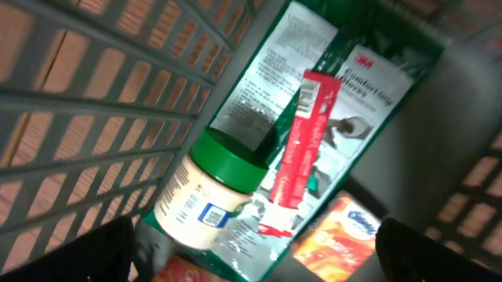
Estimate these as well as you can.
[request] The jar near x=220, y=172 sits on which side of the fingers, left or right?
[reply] left
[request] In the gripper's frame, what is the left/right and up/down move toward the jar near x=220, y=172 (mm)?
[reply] 23 mm left, then 31 mm down
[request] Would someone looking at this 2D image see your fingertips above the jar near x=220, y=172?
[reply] no
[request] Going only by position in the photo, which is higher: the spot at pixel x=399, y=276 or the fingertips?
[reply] the fingertips
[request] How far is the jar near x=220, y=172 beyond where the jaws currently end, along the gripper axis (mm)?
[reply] 87 mm
